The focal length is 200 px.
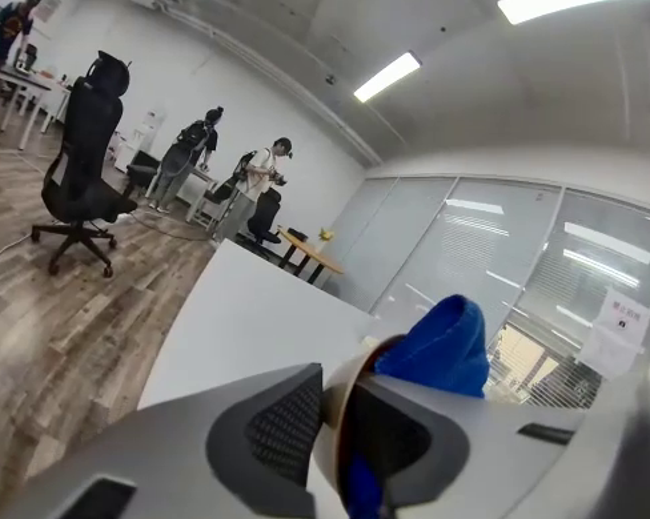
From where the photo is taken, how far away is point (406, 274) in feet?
6.282

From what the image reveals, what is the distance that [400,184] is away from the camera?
2.867m

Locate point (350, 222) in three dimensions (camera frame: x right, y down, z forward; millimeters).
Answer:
(432, -614, 3308)

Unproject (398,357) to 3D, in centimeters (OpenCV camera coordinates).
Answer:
(3.6, 4.7, 8.8)

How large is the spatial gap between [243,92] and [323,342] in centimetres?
402.4

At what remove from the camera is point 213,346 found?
0.844 feet

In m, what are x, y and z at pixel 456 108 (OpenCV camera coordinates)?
(1.916, -2.261, 2.257)

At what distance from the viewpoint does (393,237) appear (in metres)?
2.354

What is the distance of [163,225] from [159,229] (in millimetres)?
164

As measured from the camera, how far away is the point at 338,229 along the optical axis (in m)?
3.509

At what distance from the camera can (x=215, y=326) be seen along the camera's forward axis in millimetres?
295

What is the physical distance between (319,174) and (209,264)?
11.429ft

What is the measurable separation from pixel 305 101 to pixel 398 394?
4.072 m

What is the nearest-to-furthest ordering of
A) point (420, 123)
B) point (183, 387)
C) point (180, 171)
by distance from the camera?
point (183, 387), point (180, 171), point (420, 123)

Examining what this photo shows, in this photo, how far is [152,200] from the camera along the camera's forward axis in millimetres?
2267

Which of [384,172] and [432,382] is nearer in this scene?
[432,382]

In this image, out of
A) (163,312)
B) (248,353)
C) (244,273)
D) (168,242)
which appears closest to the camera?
(248,353)

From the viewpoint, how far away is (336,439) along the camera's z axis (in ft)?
0.258

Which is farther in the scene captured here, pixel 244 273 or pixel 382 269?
pixel 382 269

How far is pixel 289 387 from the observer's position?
0.071 metres

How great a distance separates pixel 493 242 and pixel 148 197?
160.26 inches

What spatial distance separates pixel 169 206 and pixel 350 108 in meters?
3.462
